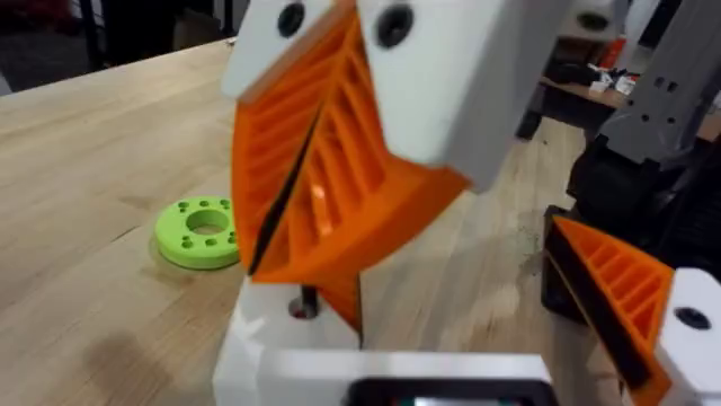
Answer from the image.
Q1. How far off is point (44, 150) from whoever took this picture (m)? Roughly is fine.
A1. Roughly 0.45 metres

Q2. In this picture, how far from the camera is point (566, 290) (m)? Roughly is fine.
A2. Roughly 0.40 metres

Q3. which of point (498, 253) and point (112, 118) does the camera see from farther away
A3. Point (112, 118)

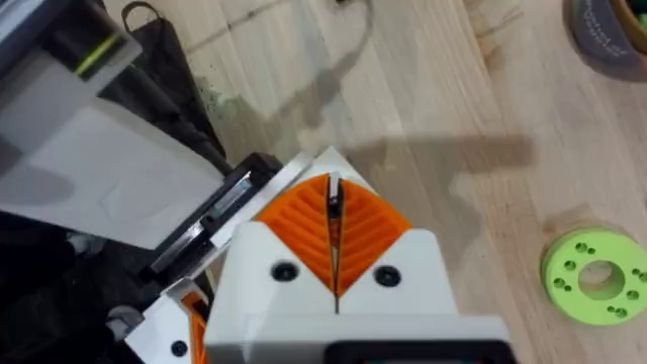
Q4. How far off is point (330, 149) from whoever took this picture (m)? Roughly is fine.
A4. Roughly 0.22 metres

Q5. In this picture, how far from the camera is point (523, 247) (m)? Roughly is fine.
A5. Roughly 0.36 metres

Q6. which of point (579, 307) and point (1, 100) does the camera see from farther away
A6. Point (579, 307)

